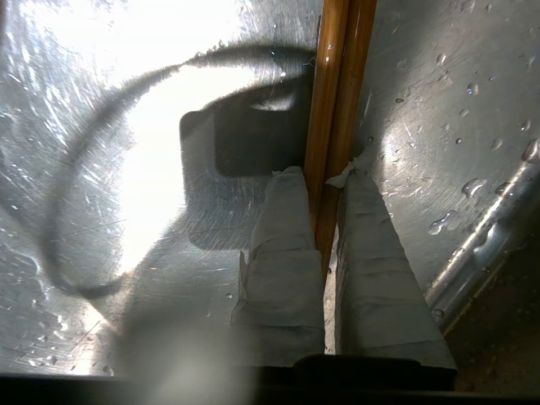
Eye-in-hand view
Give me the depth of point (0,365). That's 169 mm.
Give the depth of point (301,143) relative to the camera. About 129 mm from the camera.
Report the point-to-point distance between point (376,170) and point (306,106). Somewhere around 37 mm.
